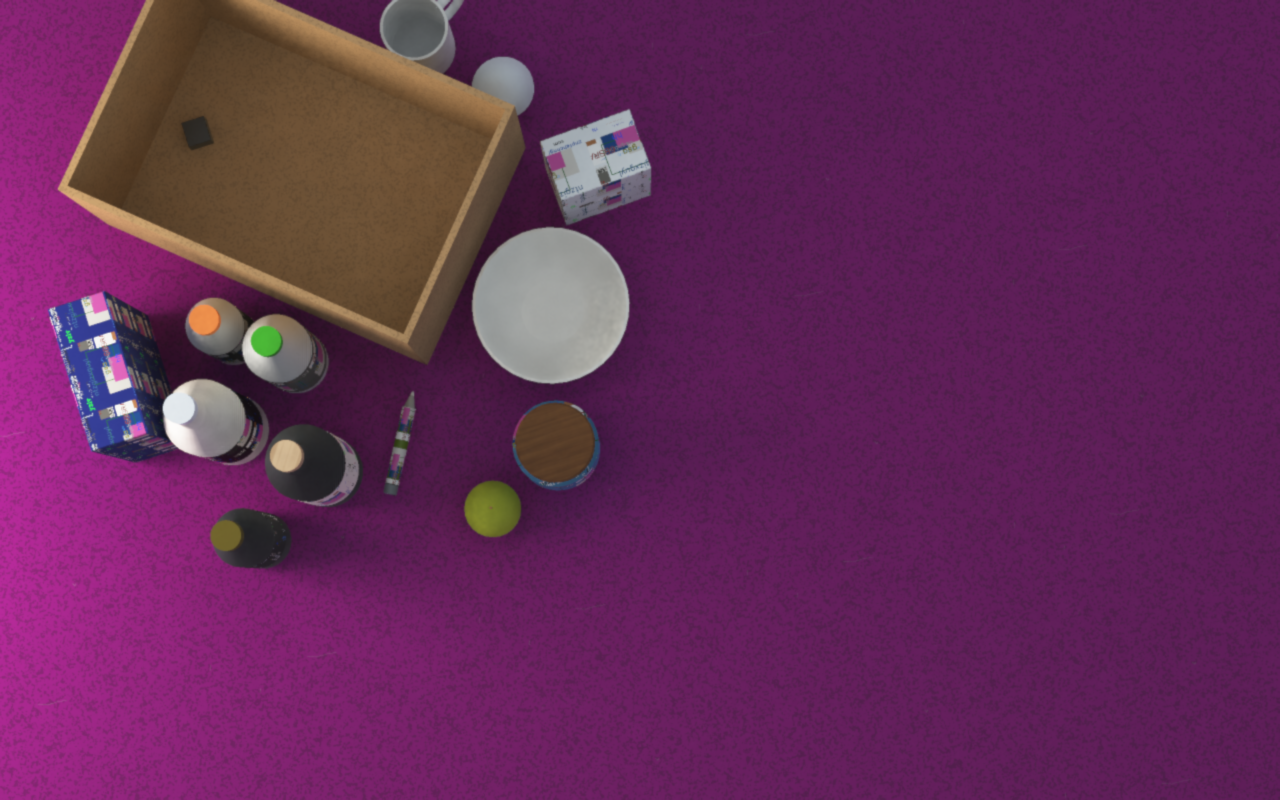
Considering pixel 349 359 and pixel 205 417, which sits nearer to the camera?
pixel 205 417

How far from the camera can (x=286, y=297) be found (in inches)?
95.41

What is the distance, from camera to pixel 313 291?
99.35 inches

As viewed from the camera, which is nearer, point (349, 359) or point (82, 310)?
point (82, 310)

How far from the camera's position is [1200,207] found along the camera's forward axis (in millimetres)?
2535

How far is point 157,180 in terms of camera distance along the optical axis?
2.533 meters

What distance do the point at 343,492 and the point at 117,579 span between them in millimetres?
281

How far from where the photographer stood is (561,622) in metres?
2.498

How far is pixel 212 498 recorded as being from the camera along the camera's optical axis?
8.228ft

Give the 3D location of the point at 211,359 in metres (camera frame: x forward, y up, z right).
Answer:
(2.520, 0.044, -0.463)

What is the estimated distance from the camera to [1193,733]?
2.489 meters

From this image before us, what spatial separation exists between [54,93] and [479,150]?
46.8 centimetres

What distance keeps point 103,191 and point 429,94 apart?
1.169 feet

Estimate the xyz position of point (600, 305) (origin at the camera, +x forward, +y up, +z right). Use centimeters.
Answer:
(251.3, 10.2, -4.3)

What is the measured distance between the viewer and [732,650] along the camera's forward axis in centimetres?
249.5

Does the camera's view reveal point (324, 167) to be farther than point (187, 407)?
Yes

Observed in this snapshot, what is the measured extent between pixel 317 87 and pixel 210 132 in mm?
126
